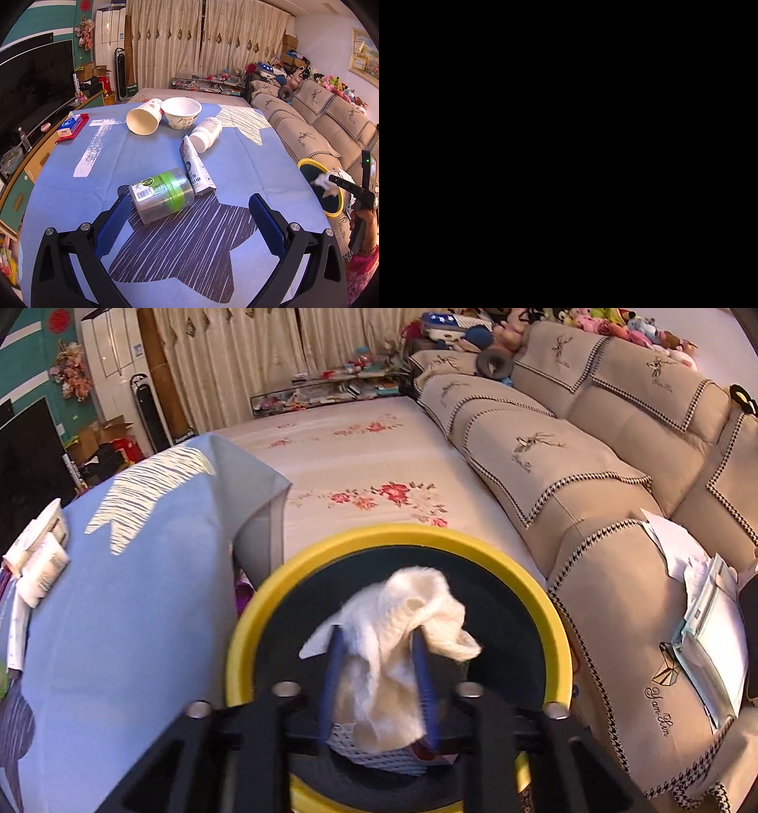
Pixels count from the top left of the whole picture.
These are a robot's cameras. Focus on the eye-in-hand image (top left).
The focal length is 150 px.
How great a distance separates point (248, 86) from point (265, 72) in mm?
385

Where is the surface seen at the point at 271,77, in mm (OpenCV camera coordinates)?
(1289, -1227, 1759)

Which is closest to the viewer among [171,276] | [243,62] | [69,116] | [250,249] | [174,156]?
[171,276]

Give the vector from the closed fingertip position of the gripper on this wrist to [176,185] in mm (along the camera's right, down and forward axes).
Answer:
(-14, 0, 37)

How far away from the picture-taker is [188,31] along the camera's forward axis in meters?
1.895

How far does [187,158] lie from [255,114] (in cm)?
31.1

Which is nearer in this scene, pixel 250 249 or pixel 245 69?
pixel 250 249

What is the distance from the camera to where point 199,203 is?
20.6 centimetres

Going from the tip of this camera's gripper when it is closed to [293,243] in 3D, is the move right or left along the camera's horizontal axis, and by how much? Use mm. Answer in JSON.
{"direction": "right", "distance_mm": 53}

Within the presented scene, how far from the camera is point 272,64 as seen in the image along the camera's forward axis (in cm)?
198.0

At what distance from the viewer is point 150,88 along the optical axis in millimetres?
2297

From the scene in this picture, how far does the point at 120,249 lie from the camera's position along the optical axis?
14.1cm

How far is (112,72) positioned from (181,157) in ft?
7.993

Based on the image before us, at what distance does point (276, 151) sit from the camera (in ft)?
1.052

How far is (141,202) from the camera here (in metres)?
0.149

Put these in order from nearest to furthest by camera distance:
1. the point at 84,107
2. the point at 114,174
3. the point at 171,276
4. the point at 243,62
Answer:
the point at 171,276 < the point at 114,174 < the point at 84,107 < the point at 243,62

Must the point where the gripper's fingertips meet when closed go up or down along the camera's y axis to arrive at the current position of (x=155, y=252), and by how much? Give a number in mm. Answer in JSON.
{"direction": "down", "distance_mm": 83}

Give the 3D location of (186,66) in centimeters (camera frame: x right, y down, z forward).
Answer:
(-2.5, -171.1, 240.0)

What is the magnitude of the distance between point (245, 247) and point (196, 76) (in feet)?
8.984

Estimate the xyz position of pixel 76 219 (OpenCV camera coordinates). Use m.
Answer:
(-0.170, 0.094, 0.156)

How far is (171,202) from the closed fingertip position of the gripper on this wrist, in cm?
4.0

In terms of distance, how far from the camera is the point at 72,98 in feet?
4.373

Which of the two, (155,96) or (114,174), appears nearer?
(114,174)

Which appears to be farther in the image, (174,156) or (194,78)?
(194,78)

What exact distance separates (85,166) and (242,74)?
2.887 meters

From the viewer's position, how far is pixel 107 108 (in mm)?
383

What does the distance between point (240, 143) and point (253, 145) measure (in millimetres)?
35
